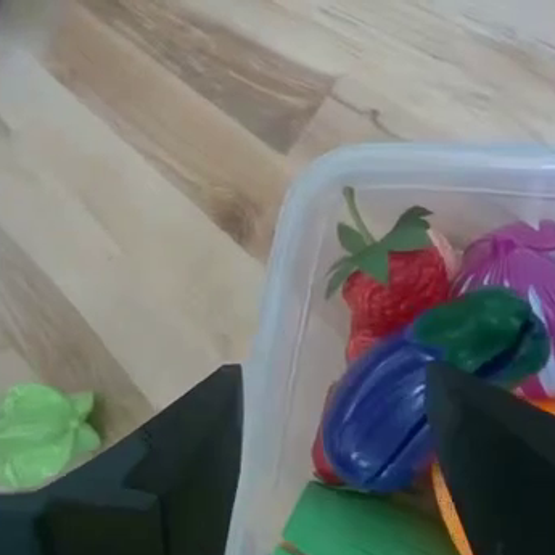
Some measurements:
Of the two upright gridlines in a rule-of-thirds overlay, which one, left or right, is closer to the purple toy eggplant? right
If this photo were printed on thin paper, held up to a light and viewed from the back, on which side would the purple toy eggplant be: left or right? left
